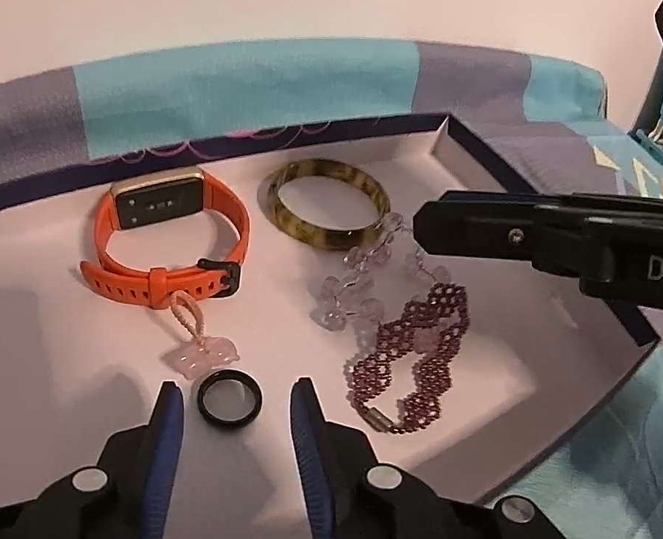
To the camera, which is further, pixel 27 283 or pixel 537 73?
pixel 537 73

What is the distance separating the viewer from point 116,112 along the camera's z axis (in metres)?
0.23

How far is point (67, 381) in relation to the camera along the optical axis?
13.6 centimetres

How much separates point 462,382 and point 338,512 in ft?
0.38

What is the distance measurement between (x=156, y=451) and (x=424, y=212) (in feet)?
0.37

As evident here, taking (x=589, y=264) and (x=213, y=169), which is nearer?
(x=589, y=264)

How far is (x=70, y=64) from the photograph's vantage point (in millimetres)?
214

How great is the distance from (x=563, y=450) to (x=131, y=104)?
28.6cm

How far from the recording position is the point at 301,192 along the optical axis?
9.14 inches

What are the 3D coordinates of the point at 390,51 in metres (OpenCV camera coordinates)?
(0.052, -0.165, 0.318)

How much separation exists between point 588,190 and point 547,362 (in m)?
0.19

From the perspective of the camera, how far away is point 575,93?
0.48 m

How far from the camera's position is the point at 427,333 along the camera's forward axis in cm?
17.4

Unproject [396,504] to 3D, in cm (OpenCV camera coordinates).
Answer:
(1.3, 4.1, 7.1)

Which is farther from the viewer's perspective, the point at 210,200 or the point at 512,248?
the point at 210,200

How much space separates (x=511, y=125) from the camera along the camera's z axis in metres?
0.35

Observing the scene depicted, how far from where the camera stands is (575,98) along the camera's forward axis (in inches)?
19.00

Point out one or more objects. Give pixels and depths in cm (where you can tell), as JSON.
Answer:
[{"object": "glossy mottled brown bangle", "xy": [330, 214]}, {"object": "black ring", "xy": [229, 399]}, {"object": "shallow white tray", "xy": [11, 320], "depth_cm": 14.5}, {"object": "orange strap watch", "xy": [169, 239], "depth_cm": 19.0}]
